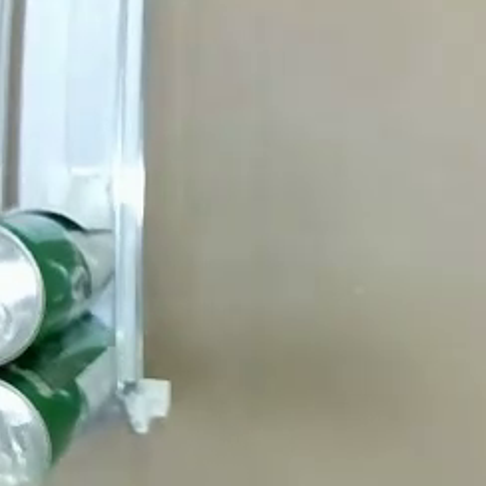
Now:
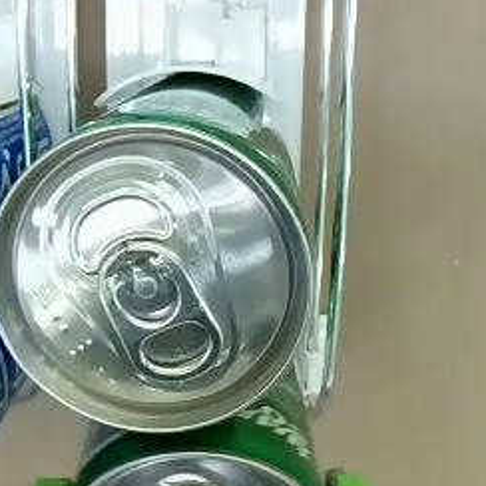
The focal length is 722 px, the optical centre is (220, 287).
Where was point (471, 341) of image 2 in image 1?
[266, 402]
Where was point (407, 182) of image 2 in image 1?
[210, 288]
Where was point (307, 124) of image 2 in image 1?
[143, 250]
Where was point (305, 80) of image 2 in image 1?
[141, 222]
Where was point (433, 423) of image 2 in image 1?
[245, 465]
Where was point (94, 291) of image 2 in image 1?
out of view
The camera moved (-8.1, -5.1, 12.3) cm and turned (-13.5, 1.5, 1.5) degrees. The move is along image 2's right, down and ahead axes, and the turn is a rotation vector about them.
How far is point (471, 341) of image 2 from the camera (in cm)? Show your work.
Match in image 1: (266, 402)
Lens distortion: too large to triangulate
Depth ≈ 26.4 cm
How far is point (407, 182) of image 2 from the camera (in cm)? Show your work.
Match in image 1: (210, 288)
Lens distortion: too large to triangulate
Depth ≈ 24.2 cm
